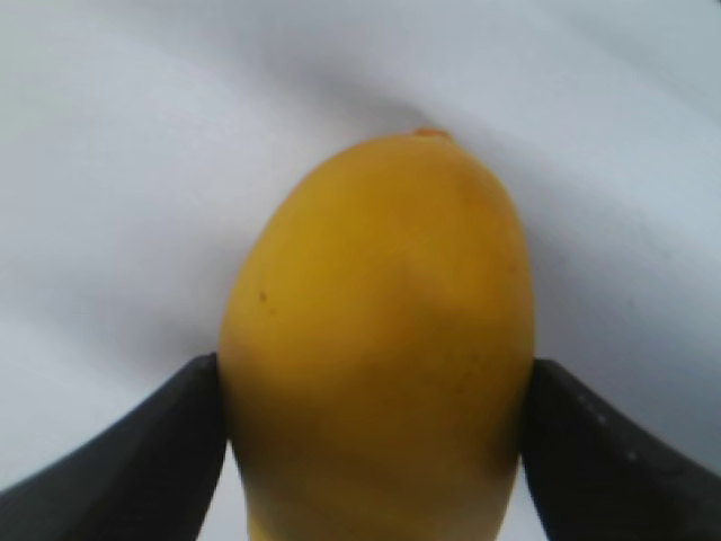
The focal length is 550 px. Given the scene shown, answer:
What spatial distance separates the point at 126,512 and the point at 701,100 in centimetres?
14.7

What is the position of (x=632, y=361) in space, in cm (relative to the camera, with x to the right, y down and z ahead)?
(7.5, 3.1, 15.5)

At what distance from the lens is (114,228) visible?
134 mm

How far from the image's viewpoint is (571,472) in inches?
3.73

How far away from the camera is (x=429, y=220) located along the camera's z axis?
0.095 meters

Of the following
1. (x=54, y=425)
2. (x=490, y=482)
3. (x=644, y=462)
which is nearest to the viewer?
(x=644, y=462)

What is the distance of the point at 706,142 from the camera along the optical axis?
13.8cm

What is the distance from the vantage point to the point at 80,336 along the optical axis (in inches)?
5.55

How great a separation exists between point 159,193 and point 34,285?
3.9cm

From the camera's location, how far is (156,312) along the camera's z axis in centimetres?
14.1

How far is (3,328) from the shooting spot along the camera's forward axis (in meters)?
0.139

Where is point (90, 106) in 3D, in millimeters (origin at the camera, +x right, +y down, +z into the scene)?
(-61, -32, 125)

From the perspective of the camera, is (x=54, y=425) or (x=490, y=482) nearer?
(x=490, y=482)

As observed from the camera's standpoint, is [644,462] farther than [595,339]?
No

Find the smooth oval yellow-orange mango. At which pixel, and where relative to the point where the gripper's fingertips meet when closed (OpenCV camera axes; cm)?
(383, 338), offset (0.1, -1.7, -3.0)

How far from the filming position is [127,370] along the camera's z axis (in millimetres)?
145

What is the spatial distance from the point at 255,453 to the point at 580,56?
0.366 ft
